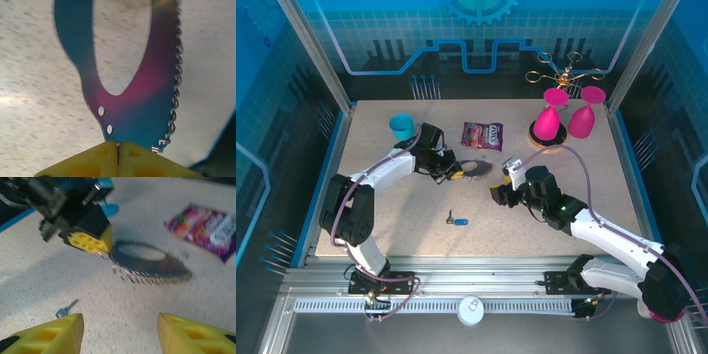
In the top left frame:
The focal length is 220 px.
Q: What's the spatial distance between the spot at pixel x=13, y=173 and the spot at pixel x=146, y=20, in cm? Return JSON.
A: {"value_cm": 19.4}
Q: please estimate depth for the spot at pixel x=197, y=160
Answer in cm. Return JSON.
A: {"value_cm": 63.3}
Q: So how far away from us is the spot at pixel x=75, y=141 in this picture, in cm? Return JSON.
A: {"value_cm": 23.8}
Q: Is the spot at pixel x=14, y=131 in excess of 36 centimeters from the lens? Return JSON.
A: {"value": false}
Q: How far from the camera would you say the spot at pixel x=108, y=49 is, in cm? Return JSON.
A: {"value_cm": 20.2}
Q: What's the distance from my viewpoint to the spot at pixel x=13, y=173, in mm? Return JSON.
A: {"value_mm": 203}
